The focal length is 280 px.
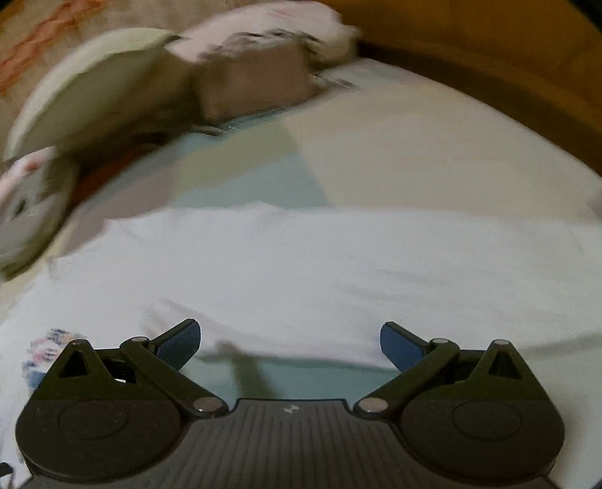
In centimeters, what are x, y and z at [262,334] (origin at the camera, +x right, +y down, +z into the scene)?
(-1.7, 4.4, 15.8)

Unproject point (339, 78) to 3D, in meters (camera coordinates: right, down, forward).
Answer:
(0.099, -0.362, 0.474)

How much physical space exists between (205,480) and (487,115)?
439 millimetres

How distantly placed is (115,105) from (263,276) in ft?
1.837

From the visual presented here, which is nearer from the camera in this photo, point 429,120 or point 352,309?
point 352,309

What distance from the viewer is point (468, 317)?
5.02 inches

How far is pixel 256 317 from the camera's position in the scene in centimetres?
16.9

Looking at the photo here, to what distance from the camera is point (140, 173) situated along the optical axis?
16.64 inches

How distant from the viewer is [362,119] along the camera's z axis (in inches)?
12.92

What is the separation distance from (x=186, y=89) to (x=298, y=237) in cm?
50.5

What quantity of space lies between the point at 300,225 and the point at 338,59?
21.69 inches

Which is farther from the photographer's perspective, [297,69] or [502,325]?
[297,69]

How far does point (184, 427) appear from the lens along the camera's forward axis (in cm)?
5.1

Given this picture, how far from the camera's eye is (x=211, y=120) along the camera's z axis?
17.78 inches

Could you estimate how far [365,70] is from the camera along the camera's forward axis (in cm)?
48.6

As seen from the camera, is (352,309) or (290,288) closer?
(352,309)

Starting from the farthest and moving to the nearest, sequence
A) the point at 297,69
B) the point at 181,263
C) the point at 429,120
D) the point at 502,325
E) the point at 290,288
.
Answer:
the point at 297,69, the point at 429,120, the point at 181,263, the point at 290,288, the point at 502,325

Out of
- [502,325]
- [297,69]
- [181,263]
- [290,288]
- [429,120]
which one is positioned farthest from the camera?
[297,69]

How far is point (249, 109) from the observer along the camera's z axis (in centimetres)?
43.3

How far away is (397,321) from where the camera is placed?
0.463 feet

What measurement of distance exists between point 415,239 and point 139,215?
318 mm

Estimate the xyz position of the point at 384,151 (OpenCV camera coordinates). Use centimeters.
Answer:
(9.9, -11.3, 26.8)
